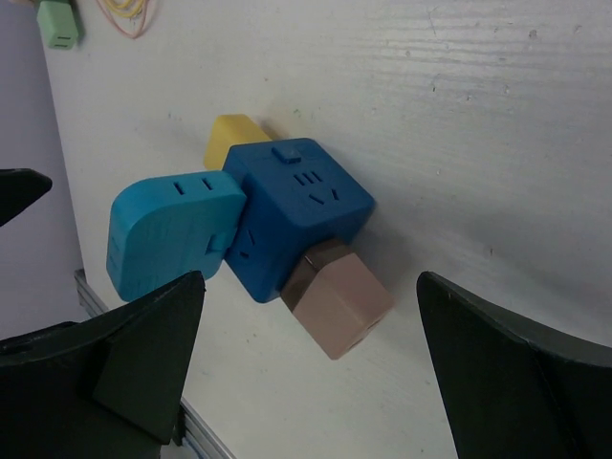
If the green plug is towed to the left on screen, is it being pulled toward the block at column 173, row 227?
no
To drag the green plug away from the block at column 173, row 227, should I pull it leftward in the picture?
yes
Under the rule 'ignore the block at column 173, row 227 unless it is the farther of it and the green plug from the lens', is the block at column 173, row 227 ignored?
yes
